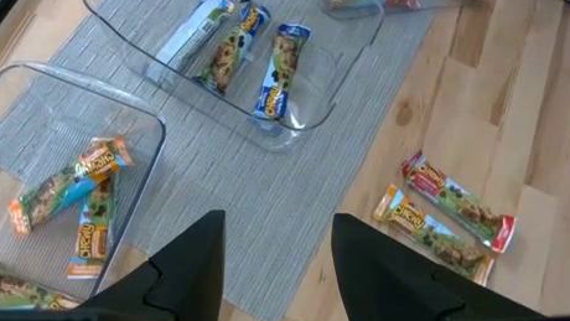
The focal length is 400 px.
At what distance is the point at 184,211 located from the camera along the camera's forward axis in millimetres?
412

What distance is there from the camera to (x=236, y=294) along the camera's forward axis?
0.398m

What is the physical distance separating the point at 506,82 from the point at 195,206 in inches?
16.37

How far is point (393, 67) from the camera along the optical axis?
507 millimetres

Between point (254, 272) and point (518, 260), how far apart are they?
11.49 inches

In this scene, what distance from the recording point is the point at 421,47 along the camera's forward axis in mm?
523

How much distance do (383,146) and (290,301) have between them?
0.203m

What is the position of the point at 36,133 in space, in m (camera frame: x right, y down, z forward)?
(-0.265, -0.029, 0.405)

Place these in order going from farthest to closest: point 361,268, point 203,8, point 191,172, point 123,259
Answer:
point 203,8
point 191,172
point 123,259
point 361,268

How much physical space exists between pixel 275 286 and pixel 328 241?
0.074 metres

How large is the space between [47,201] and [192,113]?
6.83 inches

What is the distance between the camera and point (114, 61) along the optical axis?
0.445 meters

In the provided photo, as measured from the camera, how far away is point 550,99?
534mm

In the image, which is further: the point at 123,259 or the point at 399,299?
the point at 123,259

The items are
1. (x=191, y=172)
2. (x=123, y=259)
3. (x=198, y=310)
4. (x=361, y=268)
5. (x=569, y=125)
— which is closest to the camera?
(x=198, y=310)

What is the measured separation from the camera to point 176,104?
1.455 ft

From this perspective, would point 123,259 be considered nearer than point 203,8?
Yes

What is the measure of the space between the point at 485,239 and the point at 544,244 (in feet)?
0.268

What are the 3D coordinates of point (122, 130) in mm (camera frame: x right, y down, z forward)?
(-177, -32, 422)

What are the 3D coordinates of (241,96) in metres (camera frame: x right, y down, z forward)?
(-0.051, -0.074, 0.458)

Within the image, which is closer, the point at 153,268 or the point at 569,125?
the point at 153,268

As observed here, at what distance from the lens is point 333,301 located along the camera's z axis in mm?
413

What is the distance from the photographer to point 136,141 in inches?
16.65
